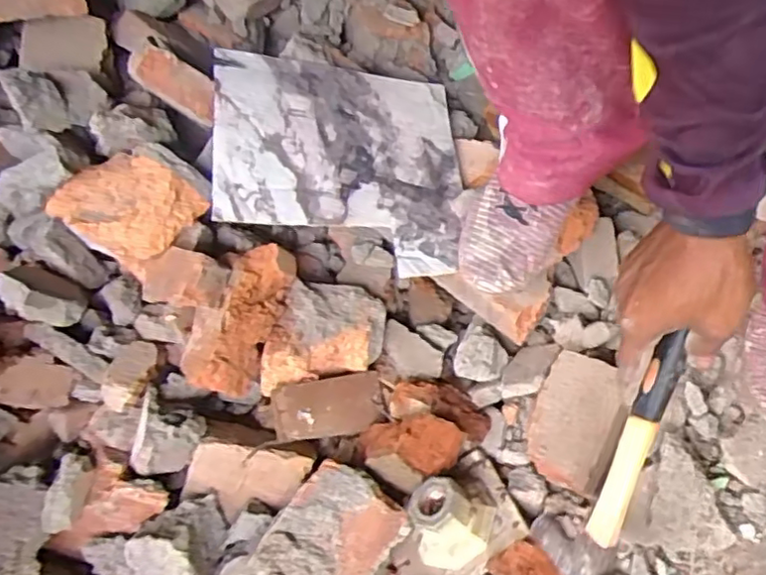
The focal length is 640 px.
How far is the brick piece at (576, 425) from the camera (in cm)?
63.7
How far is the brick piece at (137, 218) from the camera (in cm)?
69.3
